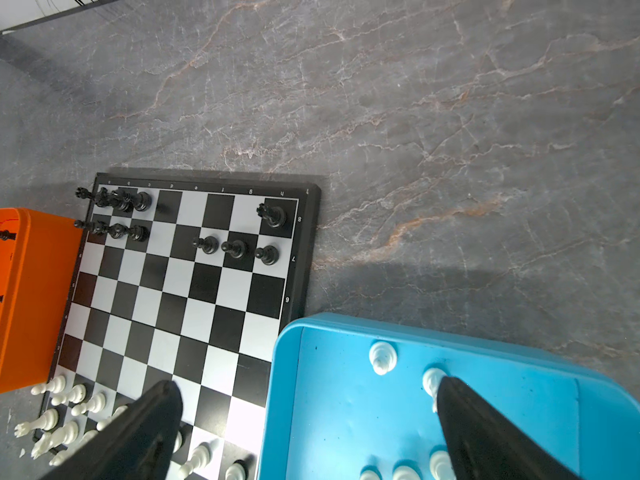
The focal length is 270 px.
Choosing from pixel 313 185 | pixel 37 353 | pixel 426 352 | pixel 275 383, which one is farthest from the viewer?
pixel 37 353

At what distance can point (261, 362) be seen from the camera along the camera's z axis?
21.6 cm

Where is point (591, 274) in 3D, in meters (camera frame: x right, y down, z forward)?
(0.175, 0.021, 0.182)

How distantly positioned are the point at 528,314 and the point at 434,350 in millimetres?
65

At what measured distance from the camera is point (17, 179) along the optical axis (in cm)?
38.2

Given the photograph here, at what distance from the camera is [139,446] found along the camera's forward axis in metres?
0.070

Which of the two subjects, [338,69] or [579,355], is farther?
[338,69]

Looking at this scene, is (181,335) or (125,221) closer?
(181,335)

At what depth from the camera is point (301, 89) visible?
0.867 feet

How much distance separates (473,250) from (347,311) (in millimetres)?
104

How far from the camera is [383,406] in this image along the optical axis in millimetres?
200

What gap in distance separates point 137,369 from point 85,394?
7.3cm

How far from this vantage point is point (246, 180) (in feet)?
0.818

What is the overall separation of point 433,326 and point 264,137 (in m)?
0.219

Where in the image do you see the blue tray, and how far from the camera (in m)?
(339, 415), 0.207 m

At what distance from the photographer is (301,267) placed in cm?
22.0

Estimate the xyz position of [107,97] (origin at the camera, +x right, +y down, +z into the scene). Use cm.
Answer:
(-28.8, -18.0, 34.9)

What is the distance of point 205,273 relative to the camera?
244 millimetres
